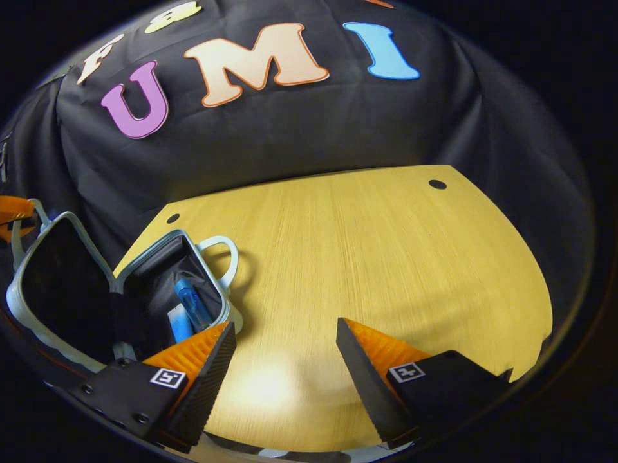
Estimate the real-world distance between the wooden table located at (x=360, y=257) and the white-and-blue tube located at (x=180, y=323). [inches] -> ~13.7 inches
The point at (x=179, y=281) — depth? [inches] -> 12.9 inches, roughly.
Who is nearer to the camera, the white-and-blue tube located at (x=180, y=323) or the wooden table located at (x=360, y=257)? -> It looks like the white-and-blue tube is nearer.
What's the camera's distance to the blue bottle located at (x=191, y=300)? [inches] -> It's about 11.8 inches away.
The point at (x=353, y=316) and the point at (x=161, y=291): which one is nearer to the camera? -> The point at (x=353, y=316) is nearer.
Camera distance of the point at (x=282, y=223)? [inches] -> Close to 19.5 inches.
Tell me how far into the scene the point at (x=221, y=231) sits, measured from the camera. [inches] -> Close to 20.1 inches.
